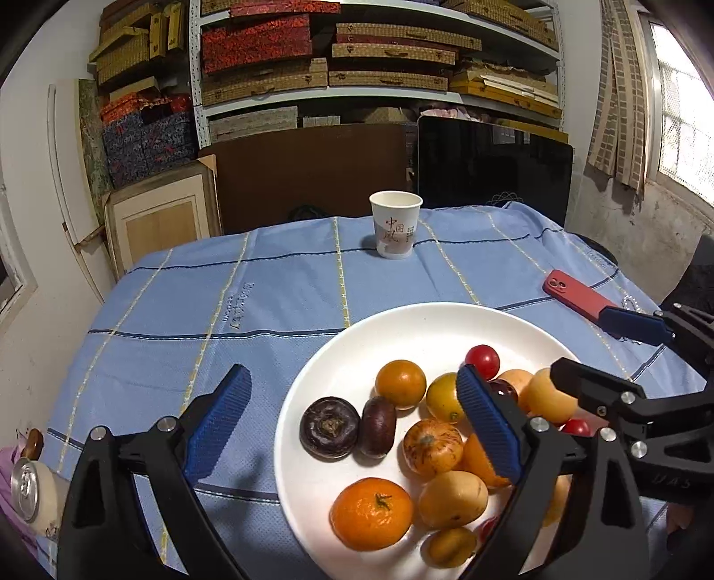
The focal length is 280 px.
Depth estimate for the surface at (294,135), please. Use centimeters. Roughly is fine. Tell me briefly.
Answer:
The distance from the camera to the surface at (294,135) is 98 centimeters.
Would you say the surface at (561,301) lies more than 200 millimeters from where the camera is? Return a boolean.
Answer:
true
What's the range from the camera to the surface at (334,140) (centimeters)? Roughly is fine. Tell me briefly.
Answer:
From the lens, the surface at (334,140) is about 101 centimeters away.
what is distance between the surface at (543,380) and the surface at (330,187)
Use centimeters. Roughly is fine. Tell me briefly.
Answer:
The surface at (543,380) and the surface at (330,187) are 111 centimeters apart.
